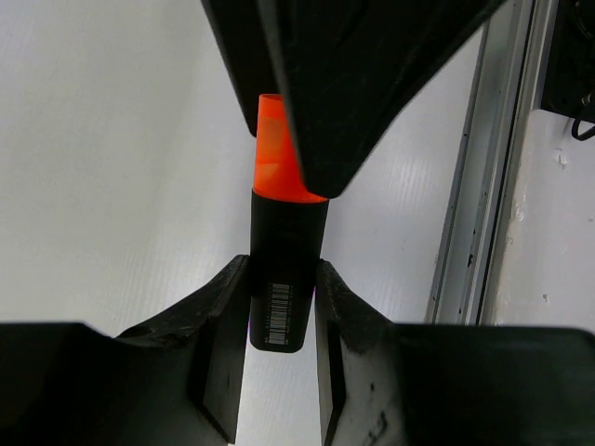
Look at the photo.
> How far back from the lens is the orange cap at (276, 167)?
about 11.9 cm
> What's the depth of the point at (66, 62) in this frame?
about 29.6 cm
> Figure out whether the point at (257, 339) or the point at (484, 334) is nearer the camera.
the point at (484, 334)
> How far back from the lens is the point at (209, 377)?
about 8.1 cm
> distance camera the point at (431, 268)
about 32.6 cm
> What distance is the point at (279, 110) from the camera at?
about 11.3 cm
